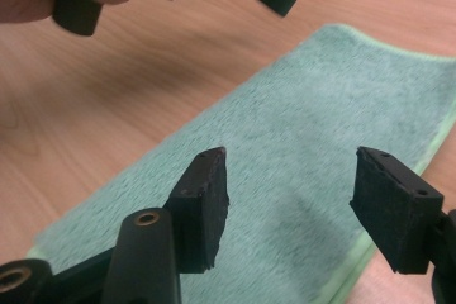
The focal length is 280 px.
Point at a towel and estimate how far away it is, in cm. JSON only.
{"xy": [352, 91], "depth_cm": 18.9}
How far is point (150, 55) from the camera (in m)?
0.245
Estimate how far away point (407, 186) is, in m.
0.070
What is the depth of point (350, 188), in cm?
14.6
